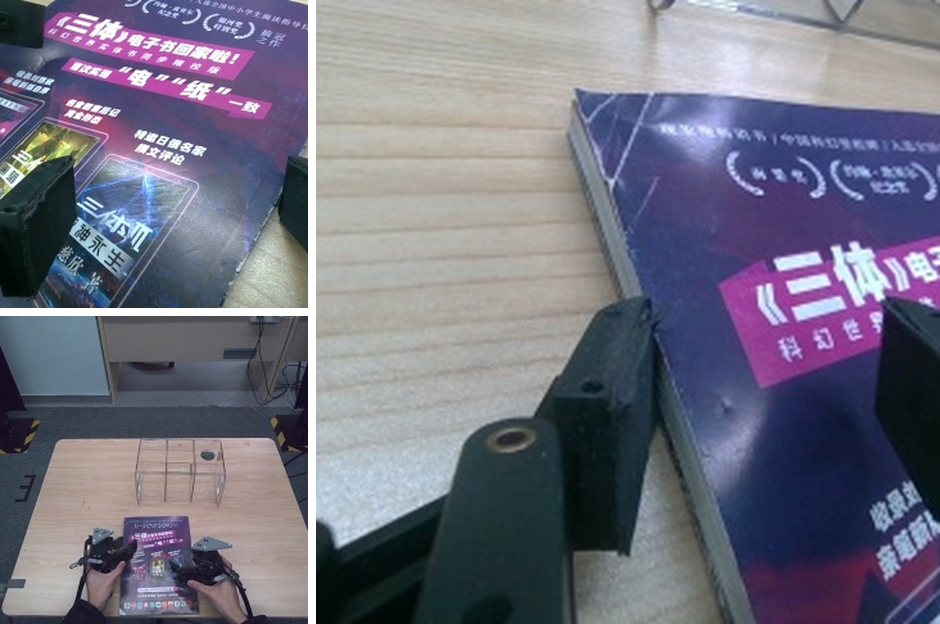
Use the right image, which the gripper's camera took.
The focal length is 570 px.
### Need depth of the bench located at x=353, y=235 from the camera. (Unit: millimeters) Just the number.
119

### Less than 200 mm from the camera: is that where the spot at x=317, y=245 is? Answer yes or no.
Yes

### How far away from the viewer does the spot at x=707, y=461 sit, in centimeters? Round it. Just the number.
8

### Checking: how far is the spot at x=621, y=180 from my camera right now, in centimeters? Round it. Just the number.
11

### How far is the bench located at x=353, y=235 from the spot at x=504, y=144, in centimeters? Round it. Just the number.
4

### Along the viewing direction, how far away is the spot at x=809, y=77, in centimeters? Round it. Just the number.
19

